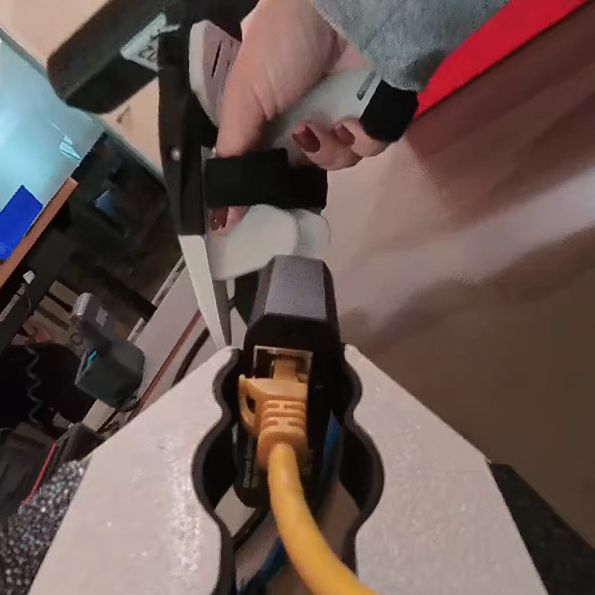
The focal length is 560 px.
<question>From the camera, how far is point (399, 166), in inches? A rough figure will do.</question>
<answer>Somewhere near 16 in.</answer>
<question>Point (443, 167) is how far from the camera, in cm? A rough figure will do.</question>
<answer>Point (443, 167) sits about 36 cm away.</answer>
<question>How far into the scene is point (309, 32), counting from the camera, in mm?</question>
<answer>It's roughly 262 mm from the lens.</answer>
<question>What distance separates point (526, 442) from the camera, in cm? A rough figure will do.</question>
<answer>Close to 18 cm.</answer>
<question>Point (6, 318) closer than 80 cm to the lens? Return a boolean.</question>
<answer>False</answer>
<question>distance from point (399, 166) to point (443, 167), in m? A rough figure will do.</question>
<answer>I'd say 0.05 m.</answer>
